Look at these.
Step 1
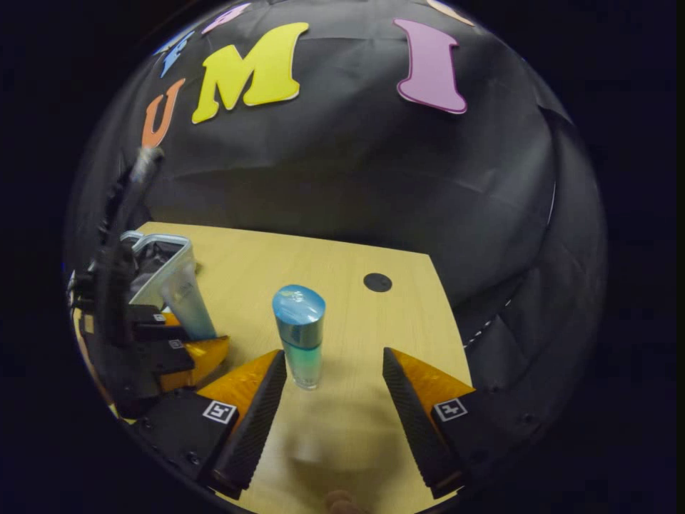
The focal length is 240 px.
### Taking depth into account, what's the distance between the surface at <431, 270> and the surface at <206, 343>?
49 centimeters

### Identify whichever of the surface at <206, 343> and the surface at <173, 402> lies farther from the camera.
The surface at <206, 343>

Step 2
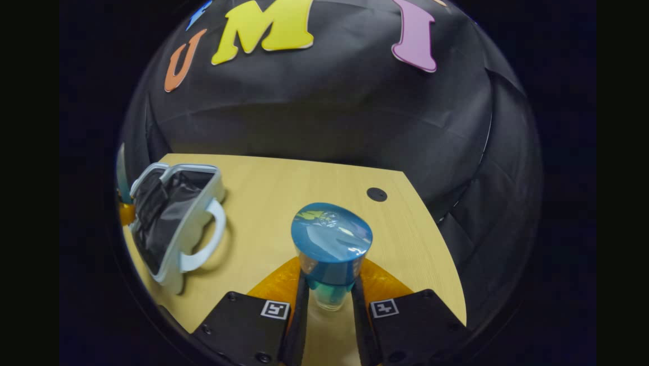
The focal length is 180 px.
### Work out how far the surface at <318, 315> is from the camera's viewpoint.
19 centimeters

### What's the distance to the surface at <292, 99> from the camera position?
51 centimeters

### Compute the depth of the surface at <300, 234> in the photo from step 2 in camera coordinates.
8 centimeters

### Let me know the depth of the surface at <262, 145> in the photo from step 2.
60 centimeters

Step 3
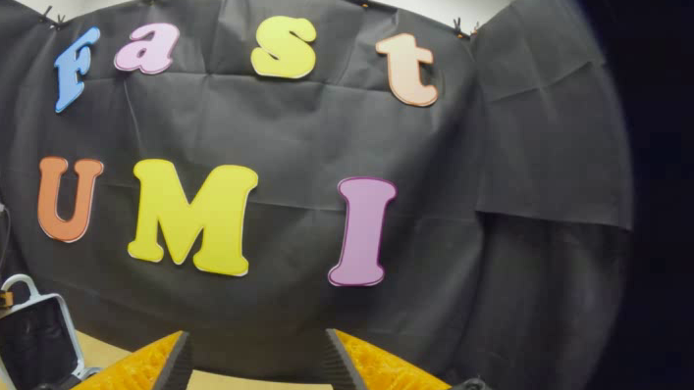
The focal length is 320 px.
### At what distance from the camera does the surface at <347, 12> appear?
95 centimeters

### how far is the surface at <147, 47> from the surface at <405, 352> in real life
141 centimeters

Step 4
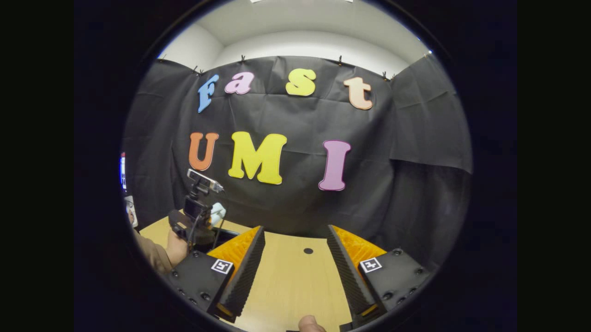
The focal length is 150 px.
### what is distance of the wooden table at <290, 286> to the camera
51 centimeters

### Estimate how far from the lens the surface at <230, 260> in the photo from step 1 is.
49 centimeters

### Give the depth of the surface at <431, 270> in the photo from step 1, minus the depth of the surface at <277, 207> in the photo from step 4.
-38 centimeters

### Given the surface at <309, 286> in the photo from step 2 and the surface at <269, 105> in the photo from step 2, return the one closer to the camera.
The surface at <309, 286> in the photo from step 2

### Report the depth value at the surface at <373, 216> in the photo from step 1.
61 centimeters

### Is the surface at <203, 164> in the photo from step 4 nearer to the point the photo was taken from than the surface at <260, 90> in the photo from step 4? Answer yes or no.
No

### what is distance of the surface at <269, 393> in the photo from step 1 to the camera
10 centimeters

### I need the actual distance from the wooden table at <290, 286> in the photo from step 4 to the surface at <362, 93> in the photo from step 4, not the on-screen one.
133 centimeters

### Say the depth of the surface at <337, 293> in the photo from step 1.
42 centimeters

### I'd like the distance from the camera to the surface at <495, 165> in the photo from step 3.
102 centimeters

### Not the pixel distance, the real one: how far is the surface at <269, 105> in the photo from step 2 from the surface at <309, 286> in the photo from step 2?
57 centimeters

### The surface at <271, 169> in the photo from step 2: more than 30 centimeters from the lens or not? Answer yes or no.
Yes

